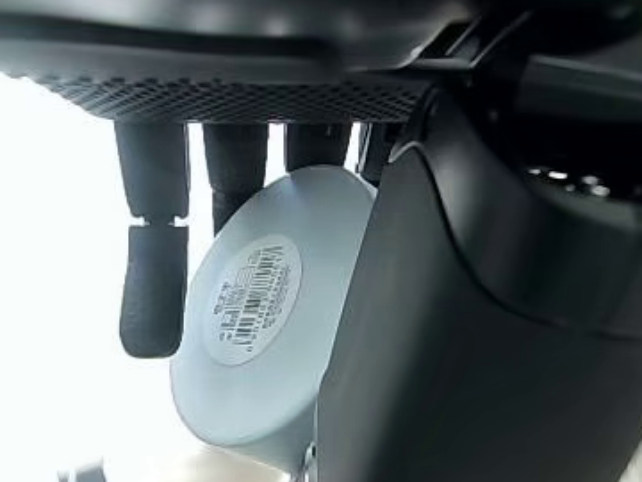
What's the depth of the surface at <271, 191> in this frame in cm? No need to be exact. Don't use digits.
fourteen centimetres
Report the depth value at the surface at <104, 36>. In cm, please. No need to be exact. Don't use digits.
six centimetres
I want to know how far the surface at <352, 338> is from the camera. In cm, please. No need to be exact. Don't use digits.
eight centimetres
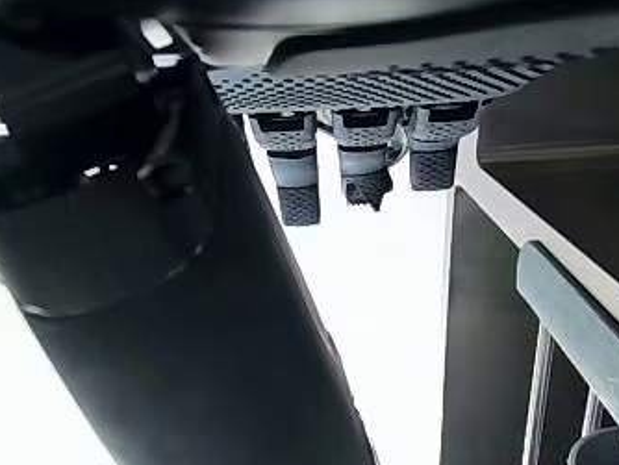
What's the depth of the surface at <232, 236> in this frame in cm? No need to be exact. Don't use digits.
six centimetres
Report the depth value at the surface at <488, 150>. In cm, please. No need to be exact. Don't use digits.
thirty-six centimetres
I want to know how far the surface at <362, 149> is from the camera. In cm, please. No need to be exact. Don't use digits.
sixteen centimetres
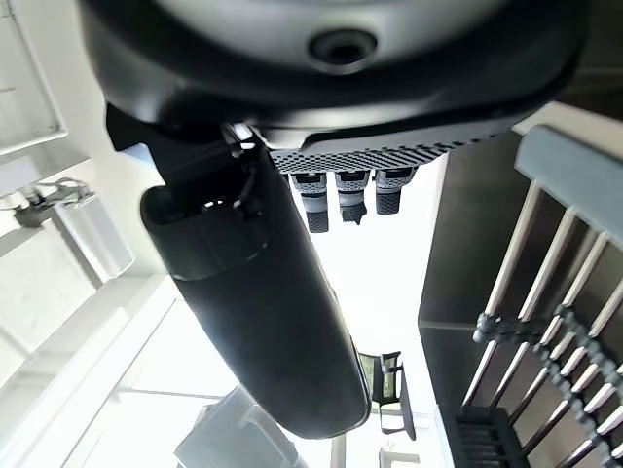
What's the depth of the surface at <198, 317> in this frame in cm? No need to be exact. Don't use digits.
seven centimetres
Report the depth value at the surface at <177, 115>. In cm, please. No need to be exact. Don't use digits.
five centimetres
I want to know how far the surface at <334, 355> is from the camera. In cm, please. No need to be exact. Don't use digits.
seven centimetres
